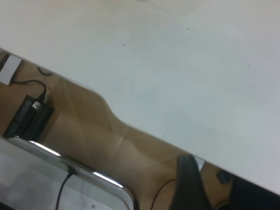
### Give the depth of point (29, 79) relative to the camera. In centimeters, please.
The camera is 127.3 centimeters from point (29, 79).

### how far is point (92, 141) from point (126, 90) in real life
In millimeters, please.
Close to 813 millimeters.

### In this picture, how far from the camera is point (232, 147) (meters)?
Roughly 0.382 meters.

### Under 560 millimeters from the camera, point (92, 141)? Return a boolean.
false

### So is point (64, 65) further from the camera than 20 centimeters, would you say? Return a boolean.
true

